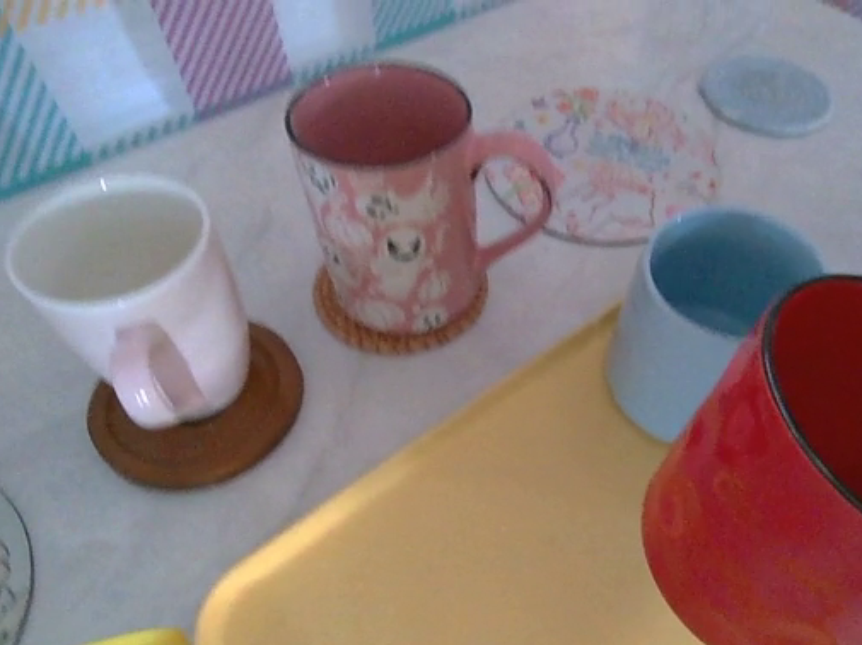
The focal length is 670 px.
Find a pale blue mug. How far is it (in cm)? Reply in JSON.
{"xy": [716, 265], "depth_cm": 36.7}
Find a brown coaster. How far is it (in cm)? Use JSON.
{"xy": [200, 453], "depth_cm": 34.1}
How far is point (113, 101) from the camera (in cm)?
49.1
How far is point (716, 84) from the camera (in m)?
0.56
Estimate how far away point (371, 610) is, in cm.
30.5
